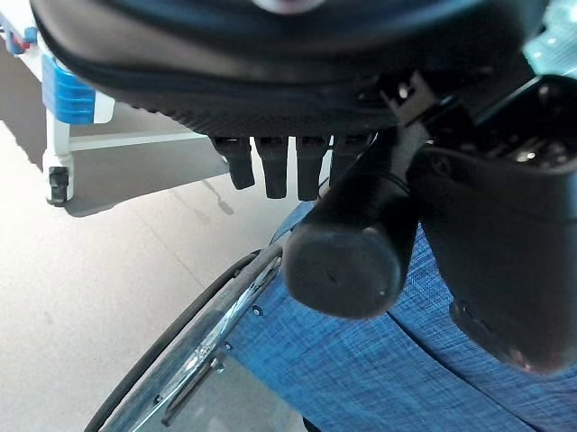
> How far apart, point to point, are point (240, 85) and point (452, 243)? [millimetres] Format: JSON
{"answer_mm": 57}
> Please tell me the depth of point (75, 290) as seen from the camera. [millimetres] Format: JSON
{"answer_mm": 568}
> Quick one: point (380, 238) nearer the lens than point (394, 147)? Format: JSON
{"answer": true}
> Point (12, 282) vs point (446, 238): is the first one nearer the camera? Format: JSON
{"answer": false}
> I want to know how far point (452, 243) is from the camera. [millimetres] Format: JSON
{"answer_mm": 63}
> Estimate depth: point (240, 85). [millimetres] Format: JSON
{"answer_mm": 53}
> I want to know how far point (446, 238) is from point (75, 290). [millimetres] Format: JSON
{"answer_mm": 725}
